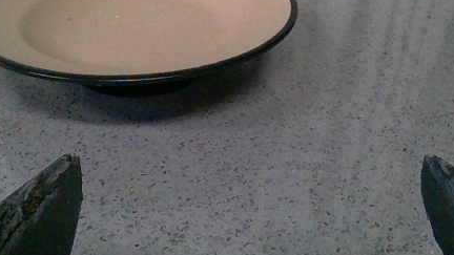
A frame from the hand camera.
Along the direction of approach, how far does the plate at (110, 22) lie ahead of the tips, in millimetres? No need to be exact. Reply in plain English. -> Approx. 240 mm.
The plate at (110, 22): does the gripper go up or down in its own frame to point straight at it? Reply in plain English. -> Go down.
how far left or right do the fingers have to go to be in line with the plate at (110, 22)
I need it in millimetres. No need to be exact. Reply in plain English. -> About 88 mm left, I think.
